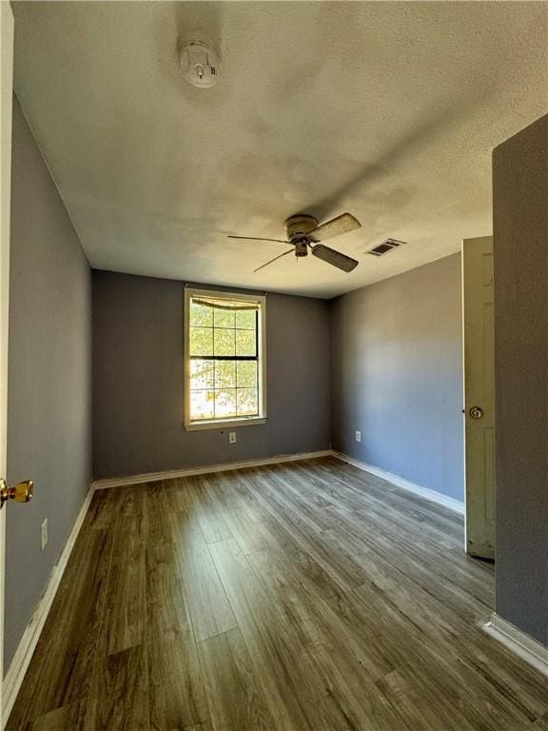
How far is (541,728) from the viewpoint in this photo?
102cm

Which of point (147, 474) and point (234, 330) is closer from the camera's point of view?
point (147, 474)

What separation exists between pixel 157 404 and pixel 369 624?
282 centimetres

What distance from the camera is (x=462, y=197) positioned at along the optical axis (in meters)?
1.89

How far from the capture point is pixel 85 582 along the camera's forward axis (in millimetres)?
1737

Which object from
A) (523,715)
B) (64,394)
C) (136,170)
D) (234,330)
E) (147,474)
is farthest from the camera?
(234,330)

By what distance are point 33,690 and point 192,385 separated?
274cm

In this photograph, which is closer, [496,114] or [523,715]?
[523,715]

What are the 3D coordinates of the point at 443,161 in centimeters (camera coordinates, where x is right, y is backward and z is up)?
(90, -156, 108)

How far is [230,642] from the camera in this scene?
1344 mm

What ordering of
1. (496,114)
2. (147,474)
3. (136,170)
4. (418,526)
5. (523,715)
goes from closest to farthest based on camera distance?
(523,715) → (496,114) → (136,170) → (418,526) → (147,474)

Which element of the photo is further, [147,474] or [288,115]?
[147,474]

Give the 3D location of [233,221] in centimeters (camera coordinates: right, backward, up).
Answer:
(-29, -215, 105)

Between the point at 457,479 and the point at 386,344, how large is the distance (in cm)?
156

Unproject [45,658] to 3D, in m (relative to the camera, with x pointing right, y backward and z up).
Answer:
(-0.98, -1.27, -1.26)

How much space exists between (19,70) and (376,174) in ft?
5.30

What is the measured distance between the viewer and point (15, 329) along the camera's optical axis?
121cm

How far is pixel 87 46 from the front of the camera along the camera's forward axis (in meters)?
1.00

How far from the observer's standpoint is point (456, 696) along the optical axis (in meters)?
1.12

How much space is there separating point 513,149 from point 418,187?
0.49 meters

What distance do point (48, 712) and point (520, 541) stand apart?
6.51 ft

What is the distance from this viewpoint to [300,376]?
429 centimetres

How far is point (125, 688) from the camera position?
114cm
